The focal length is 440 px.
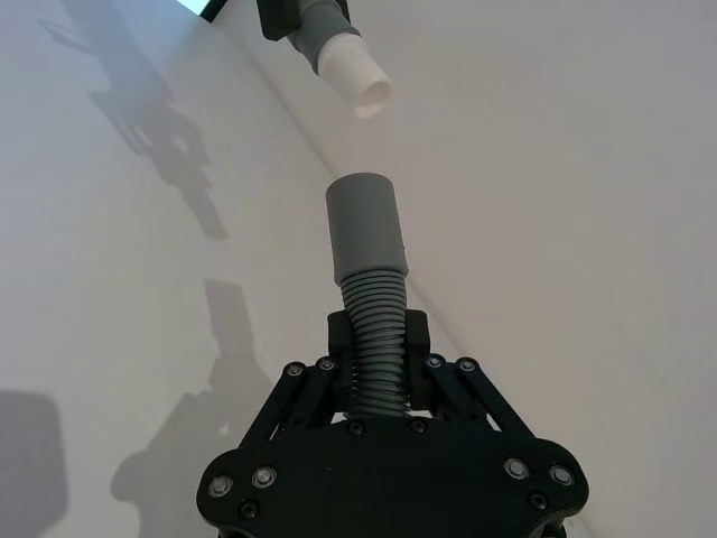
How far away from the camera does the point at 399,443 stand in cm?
11.2

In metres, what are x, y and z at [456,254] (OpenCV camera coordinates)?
(0.124, -0.018, 0.571)

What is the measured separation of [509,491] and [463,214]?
1.607 ft

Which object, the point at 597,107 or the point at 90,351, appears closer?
the point at 90,351

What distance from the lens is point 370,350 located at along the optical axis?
6.11 inches

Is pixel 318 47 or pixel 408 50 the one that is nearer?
pixel 318 47

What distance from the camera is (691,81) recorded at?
44.5 centimetres

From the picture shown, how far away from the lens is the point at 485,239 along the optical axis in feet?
1.805

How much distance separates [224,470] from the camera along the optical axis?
10.5 cm

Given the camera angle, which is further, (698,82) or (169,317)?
(698,82)

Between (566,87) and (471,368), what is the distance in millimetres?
473

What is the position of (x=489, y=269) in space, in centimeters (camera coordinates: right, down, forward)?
(16.0, 0.1, 54.9)

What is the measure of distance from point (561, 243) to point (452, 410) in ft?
1.403

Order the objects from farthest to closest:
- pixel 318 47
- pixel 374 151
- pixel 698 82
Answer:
pixel 374 151 → pixel 698 82 → pixel 318 47

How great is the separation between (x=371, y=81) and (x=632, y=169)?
1.349 feet

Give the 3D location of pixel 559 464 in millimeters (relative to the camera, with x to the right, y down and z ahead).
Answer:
(48, 47, 105)

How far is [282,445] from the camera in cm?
11.1

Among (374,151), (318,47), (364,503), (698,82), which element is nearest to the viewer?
(364,503)

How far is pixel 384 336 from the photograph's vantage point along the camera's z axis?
15.6 centimetres

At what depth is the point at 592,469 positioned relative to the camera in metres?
0.494

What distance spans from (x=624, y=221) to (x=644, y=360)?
0.495 ft

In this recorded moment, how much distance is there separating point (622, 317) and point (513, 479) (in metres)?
0.450

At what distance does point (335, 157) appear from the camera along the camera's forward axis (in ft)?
2.139
